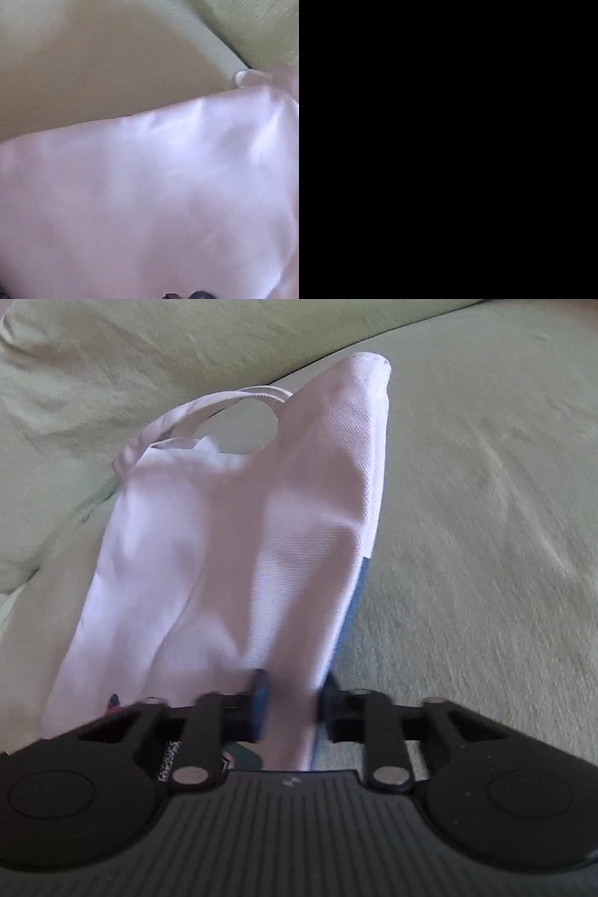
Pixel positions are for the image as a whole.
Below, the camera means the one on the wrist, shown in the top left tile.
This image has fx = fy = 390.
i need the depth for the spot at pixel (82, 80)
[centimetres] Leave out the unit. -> 25.5
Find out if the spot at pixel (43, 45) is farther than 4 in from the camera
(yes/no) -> Yes.
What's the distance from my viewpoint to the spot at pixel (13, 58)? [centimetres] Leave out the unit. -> 21.6
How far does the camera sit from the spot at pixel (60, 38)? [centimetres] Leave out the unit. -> 26.0
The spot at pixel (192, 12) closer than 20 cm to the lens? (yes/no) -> No.
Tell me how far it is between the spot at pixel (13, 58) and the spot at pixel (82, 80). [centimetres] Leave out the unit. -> 5.2
